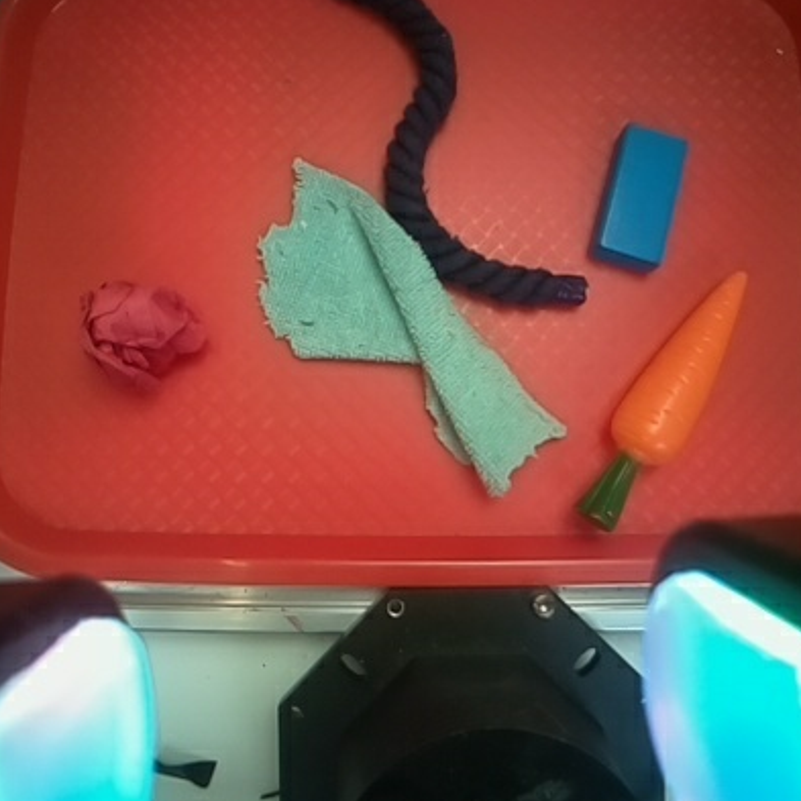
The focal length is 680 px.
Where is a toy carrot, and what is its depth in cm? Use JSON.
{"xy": [673, 388], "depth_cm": 27.6}
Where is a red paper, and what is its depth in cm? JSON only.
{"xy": [141, 327], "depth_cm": 25.9}
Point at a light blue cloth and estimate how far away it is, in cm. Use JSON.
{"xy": [398, 314], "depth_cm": 28.8}
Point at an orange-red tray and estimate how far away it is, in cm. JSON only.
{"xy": [153, 78], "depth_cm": 30.2}
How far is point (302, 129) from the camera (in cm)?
30.0
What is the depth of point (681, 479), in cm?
28.5
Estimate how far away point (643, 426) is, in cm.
27.3
